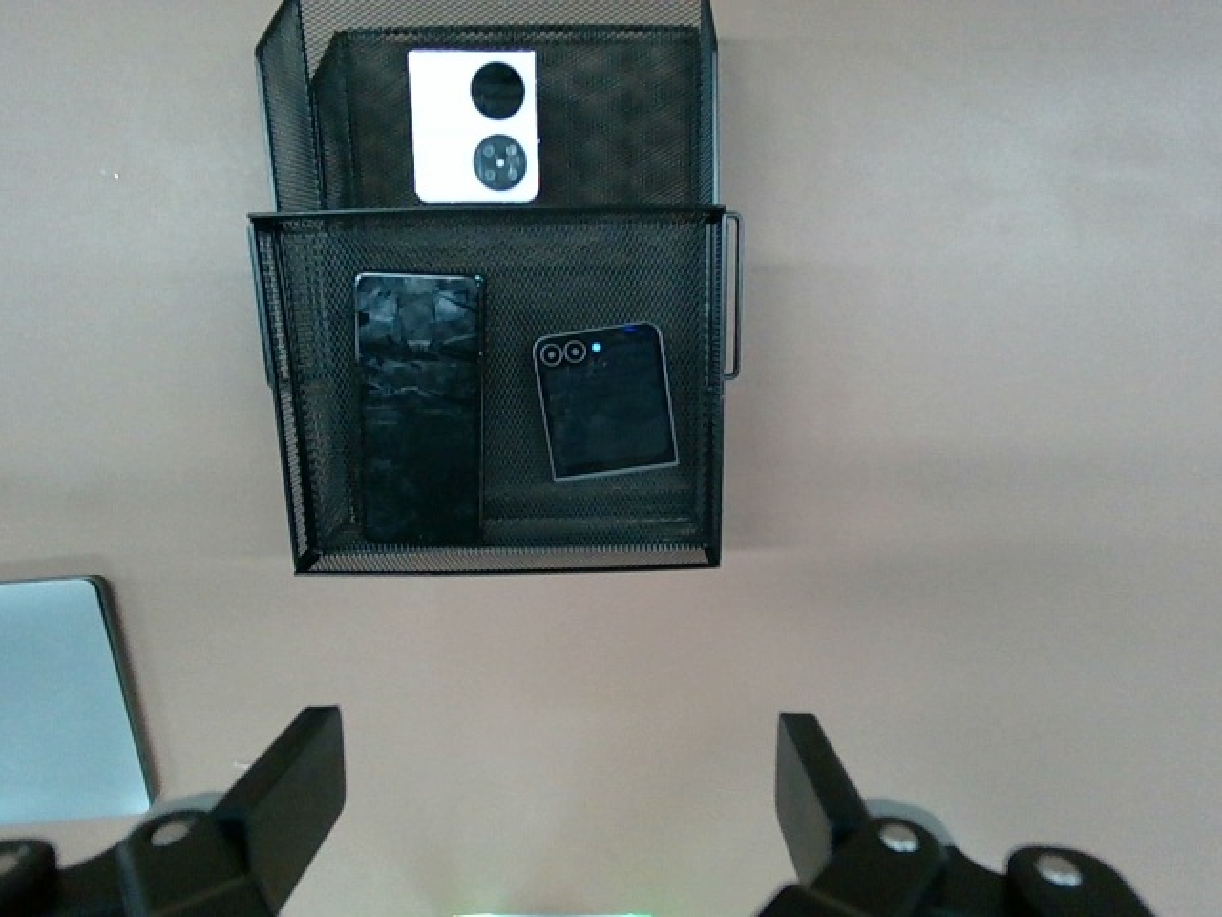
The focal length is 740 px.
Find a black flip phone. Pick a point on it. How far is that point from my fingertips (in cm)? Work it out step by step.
Where the fingertips would meet: pixel (567, 730), depth ≈ 16.4 cm
Black flip phone: pixel (606, 402), depth ≈ 41.1 cm
Ahead = object depth − fingertip depth = 41.1 − 16.4 = 24.7 cm
Right of the fingertips ≈ 0.5 cm
Down from the fingertips ≈ -9.3 cm
Total distance = √(ahead² + right² + down²) = √(24.7² + 0.5² + (-9.3)²) = 26.4 cm
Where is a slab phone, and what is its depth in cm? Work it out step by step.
Pixel: (422, 405)
Opposite edges: (420, 276), (420, 543)
Size in the image = 543 − 276 = 267 px
Real size ≈ 15.2 cm
Depth = focal length × real size ÷ size in the image = 740 × 15.2 ÷ 267 = 42.1 cm
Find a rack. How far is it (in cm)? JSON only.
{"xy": [273, 383], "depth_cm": 40.5}
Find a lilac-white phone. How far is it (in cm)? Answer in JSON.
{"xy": [474, 125], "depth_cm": 43.3}
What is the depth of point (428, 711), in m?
0.612
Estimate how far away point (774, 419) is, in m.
0.559
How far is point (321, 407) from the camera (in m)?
0.455
